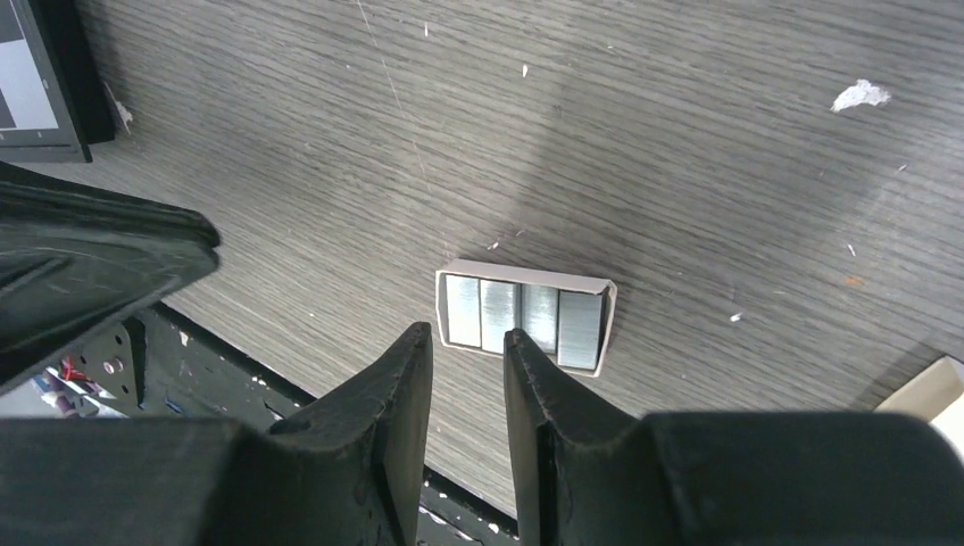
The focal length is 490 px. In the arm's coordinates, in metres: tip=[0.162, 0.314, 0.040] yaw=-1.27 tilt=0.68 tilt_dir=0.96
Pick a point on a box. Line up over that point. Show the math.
Box: pixel (573, 284)
Where the gripper would land: (489, 318)
Offset right in the image: about 0.027 m
Offset up in the image: about 0.015 m
Image right, in the arm's axes = (cos(yaw), sin(yaw)) = (cos(-1.27), sin(-1.27)) = (0.296, -0.955)
Image up, in the arm's axes = (-sin(yaw), cos(yaw)) = (0.955, 0.296)
Move = offset right * image right + offset up * image up = 0.027 * (0.296, -0.955) + 0.015 * (0.955, 0.296) = (0.022, -0.021) m
Target = tip + move = (0.162, 0.314) + (0.022, -0.021) = (0.184, 0.293) m
Distance to move = sqrt(0.022^2 + (-0.021)^2) = 0.030 m
Already lined up (within 0.02 m)? 0.030 >= 0.02, so no
